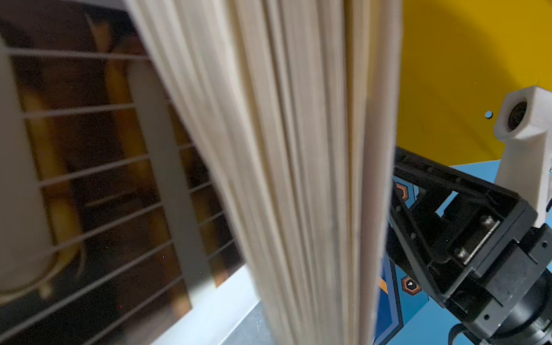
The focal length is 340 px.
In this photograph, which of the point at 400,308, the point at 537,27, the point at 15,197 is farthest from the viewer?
the point at 400,308

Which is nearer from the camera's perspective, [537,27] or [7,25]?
[7,25]

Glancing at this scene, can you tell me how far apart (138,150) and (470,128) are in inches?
10.27

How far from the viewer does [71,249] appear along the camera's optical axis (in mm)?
85

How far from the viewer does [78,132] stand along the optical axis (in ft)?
0.292

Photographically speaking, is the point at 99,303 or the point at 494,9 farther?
the point at 494,9

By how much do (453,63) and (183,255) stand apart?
0.256 meters

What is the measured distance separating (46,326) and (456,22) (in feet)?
0.981

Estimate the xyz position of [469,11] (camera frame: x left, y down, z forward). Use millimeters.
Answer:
(-152, -118, 251)

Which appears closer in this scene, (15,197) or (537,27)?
(15,197)

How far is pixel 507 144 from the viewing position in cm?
21.0

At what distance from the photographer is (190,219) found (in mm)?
115

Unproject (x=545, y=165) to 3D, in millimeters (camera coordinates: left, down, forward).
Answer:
(-159, -4, 178)

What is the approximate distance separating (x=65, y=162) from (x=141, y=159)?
0.065ft

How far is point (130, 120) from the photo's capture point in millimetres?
101

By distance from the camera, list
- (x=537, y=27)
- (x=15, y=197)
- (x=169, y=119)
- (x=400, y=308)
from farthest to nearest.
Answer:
(x=400, y=308) > (x=537, y=27) > (x=169, y=119) > (x=15, y=197)

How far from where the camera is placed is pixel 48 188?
0.082 m

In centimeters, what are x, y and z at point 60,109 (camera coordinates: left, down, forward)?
(4.8, -1.3, 8.6)

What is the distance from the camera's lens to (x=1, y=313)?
73 mm

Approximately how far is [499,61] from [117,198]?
0.914 feet

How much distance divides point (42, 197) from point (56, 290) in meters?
0.019

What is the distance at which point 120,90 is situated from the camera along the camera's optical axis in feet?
0.327

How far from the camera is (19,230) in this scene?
0.077 metres
